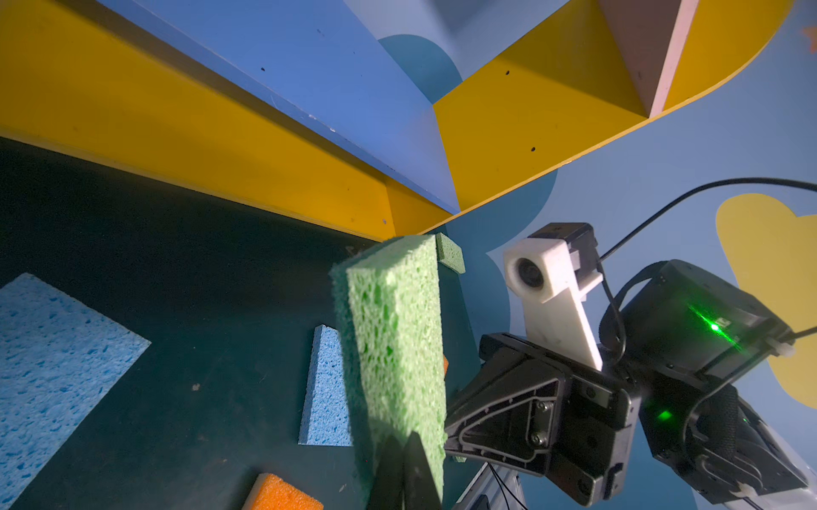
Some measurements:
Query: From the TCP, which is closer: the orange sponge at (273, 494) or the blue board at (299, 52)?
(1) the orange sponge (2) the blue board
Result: (1) the orange sponge
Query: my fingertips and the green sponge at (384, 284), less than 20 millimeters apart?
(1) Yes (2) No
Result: (2) No
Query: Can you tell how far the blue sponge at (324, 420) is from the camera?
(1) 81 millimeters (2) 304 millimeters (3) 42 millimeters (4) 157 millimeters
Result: (2) 304 millimeters
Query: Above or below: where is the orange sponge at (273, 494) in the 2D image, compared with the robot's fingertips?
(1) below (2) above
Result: (1) below
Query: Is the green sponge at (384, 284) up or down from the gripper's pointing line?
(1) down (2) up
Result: (2) up
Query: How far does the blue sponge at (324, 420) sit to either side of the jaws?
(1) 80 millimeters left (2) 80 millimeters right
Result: (1) 80 millimeters left
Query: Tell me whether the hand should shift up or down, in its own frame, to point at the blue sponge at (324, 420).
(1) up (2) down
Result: (2) down
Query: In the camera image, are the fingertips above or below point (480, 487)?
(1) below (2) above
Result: (2) above
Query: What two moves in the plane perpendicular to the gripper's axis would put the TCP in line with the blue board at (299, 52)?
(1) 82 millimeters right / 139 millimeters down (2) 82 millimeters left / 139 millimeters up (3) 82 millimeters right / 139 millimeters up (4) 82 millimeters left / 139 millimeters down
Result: (2) 82 millimeters left / 139 millimeters up
